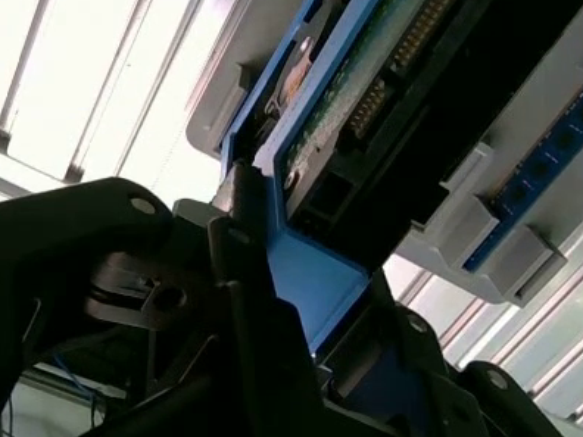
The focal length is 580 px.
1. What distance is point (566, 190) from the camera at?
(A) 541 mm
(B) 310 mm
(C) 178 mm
B
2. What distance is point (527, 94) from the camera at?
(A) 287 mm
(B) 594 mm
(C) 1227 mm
A
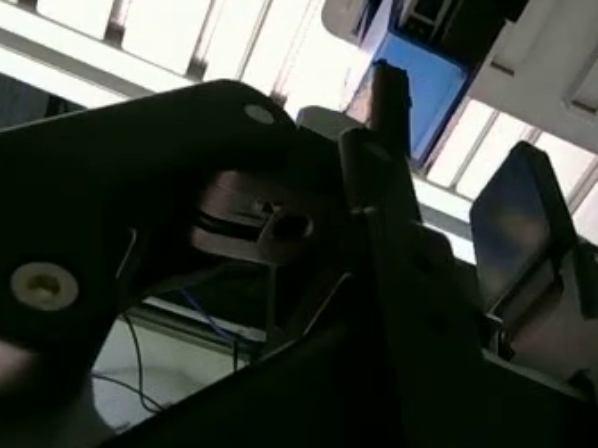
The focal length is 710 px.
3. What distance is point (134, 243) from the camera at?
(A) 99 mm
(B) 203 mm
A
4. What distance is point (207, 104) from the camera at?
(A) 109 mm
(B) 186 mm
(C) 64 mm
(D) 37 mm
A
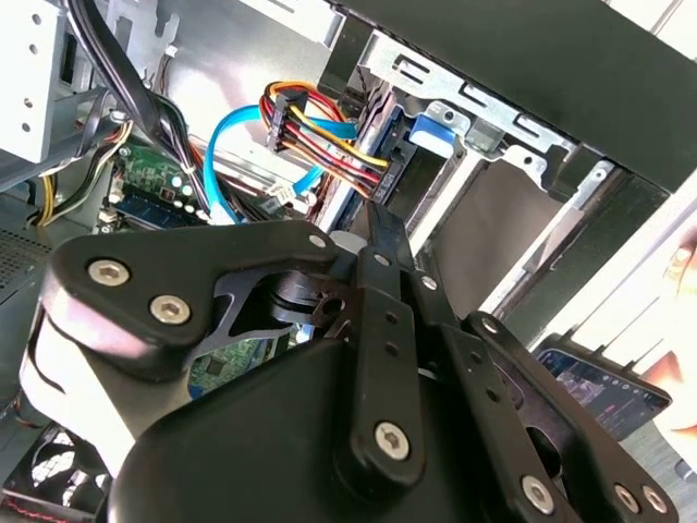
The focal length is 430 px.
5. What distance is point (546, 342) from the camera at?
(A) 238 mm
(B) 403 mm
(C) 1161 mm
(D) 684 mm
B
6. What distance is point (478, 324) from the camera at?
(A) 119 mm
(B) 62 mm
A
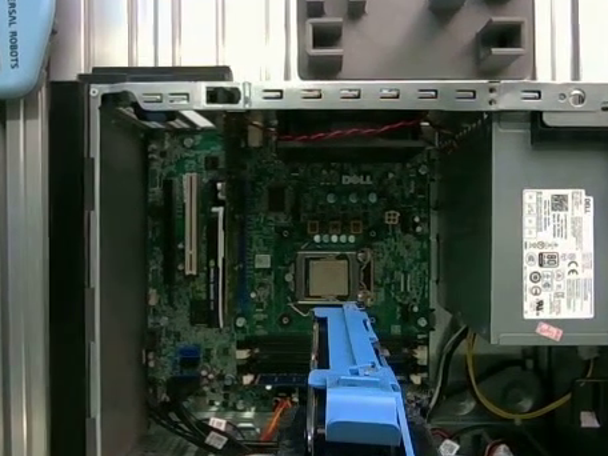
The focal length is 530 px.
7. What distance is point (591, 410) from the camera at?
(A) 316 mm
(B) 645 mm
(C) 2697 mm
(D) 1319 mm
A
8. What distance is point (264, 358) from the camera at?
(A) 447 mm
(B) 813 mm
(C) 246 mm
A
